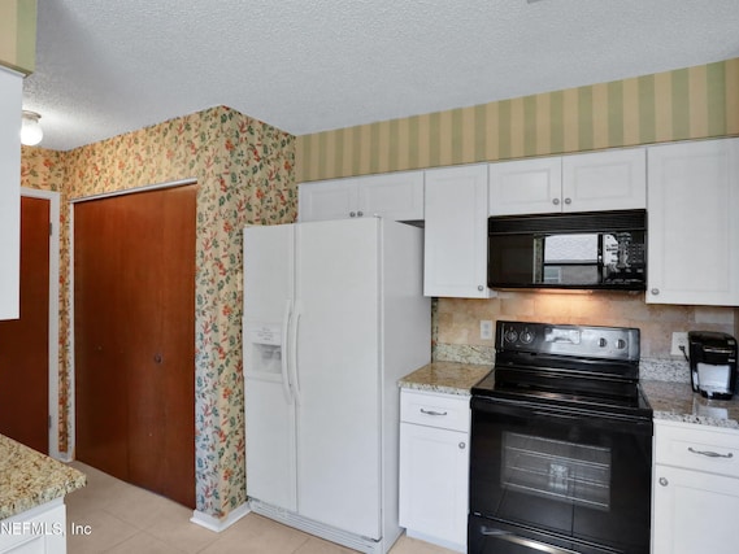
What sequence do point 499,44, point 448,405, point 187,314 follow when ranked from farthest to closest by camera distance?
point 187,314, point 448,405, point 499,44

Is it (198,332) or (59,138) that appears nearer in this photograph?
(198,332)

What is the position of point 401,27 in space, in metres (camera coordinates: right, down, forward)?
(0.13, -1.03, 1.76)

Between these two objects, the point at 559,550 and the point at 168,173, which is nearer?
the point at 559,550

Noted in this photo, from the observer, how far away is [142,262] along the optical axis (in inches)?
116

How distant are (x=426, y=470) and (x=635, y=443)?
99 cm

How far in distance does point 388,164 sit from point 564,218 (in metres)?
1.14

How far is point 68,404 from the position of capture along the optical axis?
334 cm

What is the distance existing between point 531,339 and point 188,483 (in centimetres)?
231

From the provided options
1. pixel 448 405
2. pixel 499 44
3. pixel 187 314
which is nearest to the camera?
pixel 499 44

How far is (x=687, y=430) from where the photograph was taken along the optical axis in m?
1.80

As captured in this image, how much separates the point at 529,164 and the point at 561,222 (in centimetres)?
39

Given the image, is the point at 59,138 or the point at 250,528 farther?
the point at 59,138

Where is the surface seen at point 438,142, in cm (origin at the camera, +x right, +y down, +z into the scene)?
(42, -83, 265)

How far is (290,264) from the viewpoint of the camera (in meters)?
2.43

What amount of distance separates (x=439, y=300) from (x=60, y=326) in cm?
293

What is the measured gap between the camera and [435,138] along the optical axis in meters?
2.65

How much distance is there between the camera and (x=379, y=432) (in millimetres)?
2212

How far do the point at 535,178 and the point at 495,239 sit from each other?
0.39m

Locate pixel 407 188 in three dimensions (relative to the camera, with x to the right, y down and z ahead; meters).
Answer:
(0.24, -0.56, 2.70)

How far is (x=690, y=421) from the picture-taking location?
5.86 ft

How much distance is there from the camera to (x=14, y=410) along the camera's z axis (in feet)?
10.00

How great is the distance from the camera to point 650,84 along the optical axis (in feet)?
7.10
